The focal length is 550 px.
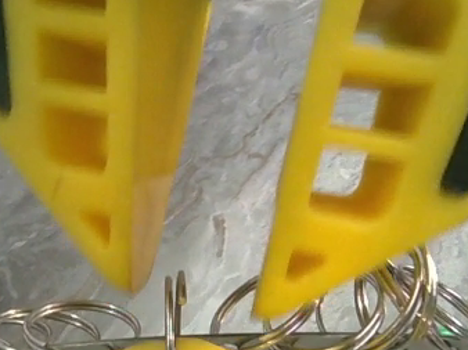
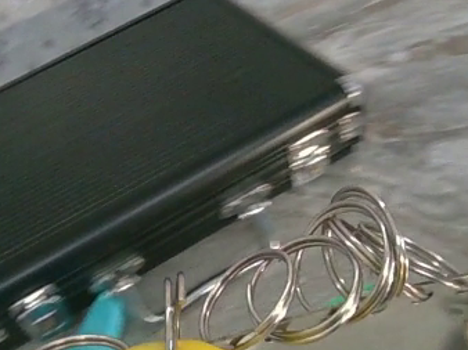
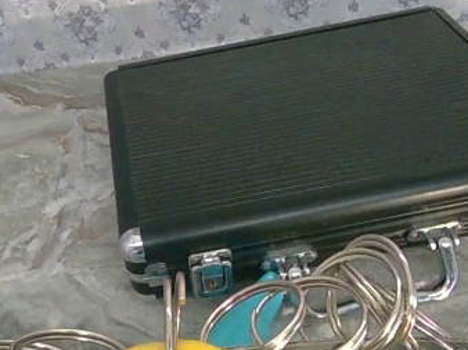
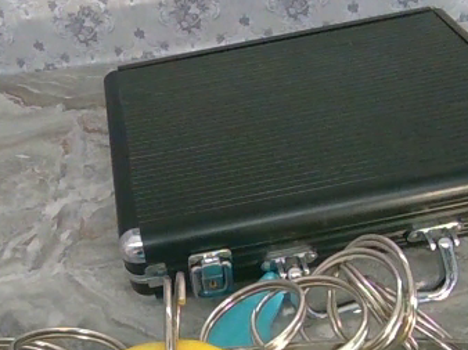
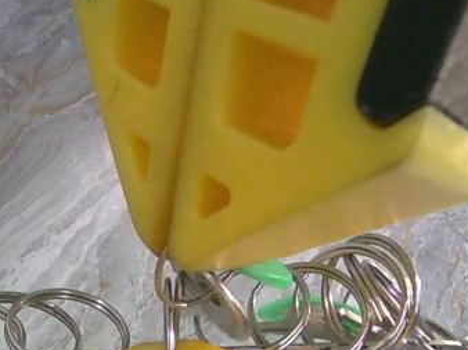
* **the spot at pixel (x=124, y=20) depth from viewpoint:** 6.6 cm
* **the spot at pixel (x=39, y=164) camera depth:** 22.9 cm
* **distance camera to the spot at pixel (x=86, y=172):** 23.3 cm
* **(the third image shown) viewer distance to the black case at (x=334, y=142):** 37.5 cm
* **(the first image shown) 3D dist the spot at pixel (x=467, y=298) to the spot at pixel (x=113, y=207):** 18.8 cm
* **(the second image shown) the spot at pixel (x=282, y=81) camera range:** 37.3 cm
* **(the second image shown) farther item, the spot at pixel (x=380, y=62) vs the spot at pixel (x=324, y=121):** the spot at pixel (x=380, y=62)
